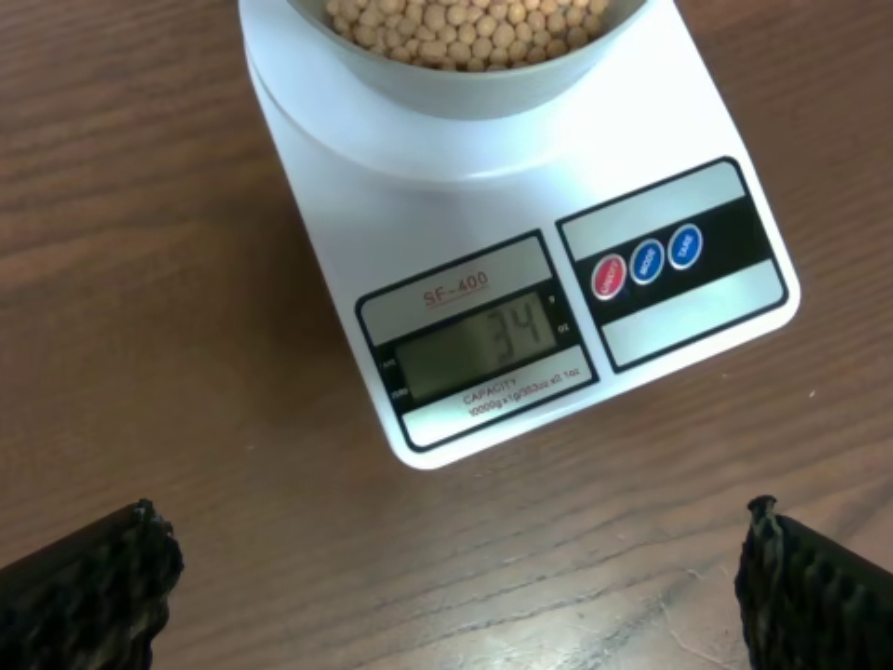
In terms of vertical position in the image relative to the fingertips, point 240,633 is further down.
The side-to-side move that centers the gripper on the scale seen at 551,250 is 3 cm right.
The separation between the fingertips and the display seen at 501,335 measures 12 cm.
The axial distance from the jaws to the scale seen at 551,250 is 13 cm.
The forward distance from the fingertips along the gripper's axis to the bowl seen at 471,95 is 11 cm.
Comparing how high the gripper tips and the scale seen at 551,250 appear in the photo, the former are lower.
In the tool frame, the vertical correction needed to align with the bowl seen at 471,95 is 6 cm up.
